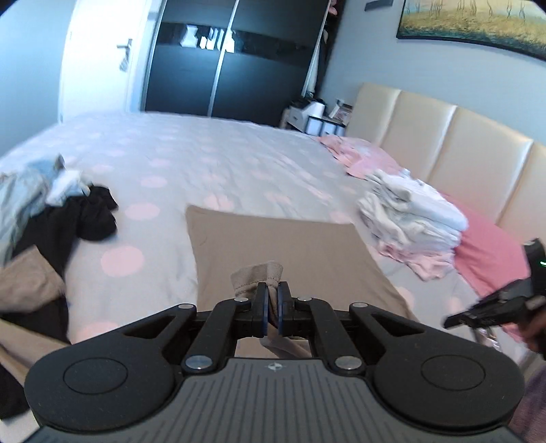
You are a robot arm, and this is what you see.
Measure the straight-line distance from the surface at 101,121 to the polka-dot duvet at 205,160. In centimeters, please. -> 79.0
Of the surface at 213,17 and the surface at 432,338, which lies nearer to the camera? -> surface at 432,338
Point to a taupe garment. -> 290,245
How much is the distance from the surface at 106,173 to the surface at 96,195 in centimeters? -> 22.1
